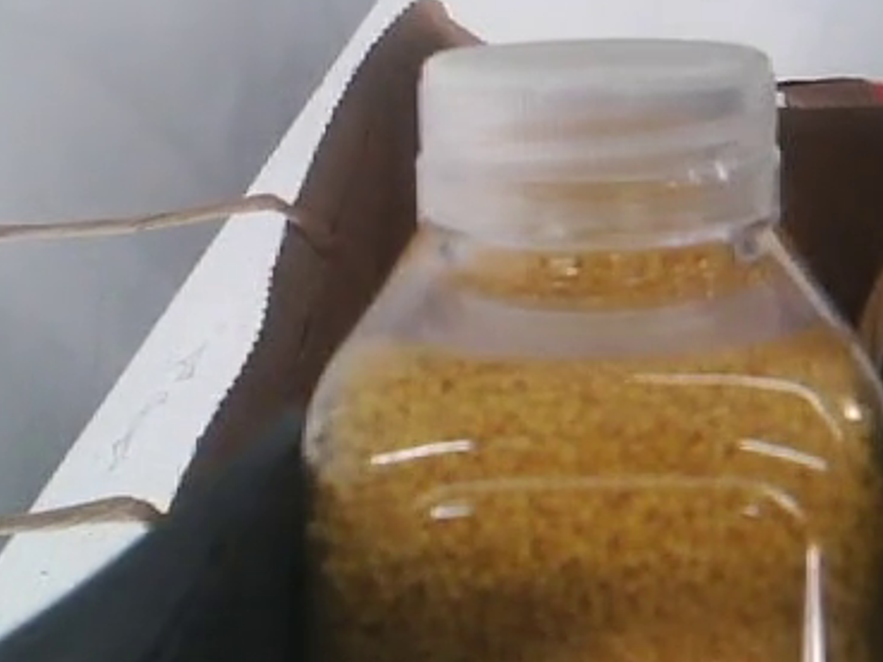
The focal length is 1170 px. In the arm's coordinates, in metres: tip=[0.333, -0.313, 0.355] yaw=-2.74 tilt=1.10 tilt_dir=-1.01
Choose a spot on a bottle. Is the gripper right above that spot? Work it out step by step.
Bottle: at (601, 464)
Spot straight below the gripper: below the image
Offset right in the image ≈ 0.009 m
Offset up in the image ≈ -0.012 m (measured parallel to the ground, though from here the point appears above the landing spot)
Image right, in the arm's axes = (cos(yaw), sin(yaw)) = (cos(-2.74), sin(-2.74)) = (-0.920, -0.391)
Image up, in the arm's axes = (-sin(yaw), cos(yaw)) = (0.391, -0.920)
Move = offset right × image right + offset up × image up = 0.009 × (-0.920, -0.391) + (-0.012) × (0.391, -0.920) = (-0.013, 0.008) m
Goal = tip + move = (0.333, -0.313) + (-0.013, 0.008) = (0.320, -0.305) m
Distance to move = √((-0.013)² + 0.008²) = 0.015 m
Lined up (within 0.02 m)? 0.015 < 0.02, so yes
